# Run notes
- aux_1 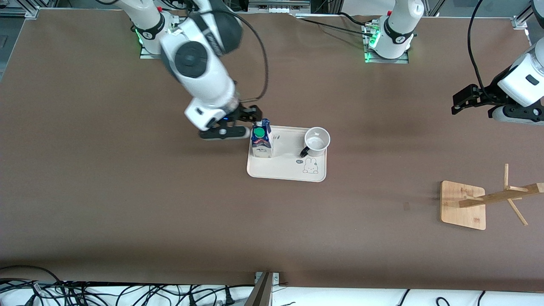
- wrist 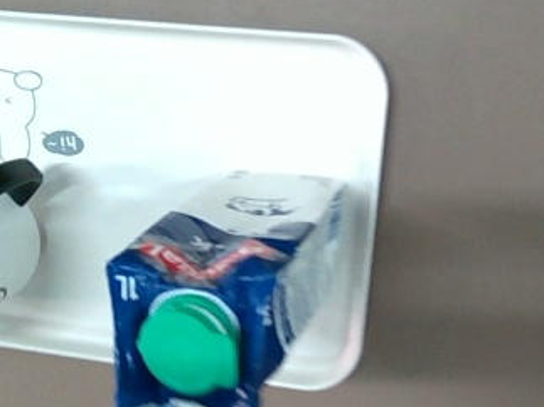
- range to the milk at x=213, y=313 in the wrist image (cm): 22.1
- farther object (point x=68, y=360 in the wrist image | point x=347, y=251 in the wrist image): point x=68, y=360 in the wrist image
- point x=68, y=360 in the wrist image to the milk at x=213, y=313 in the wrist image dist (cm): 28.4
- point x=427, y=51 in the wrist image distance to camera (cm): 37.4
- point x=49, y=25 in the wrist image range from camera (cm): 41.7
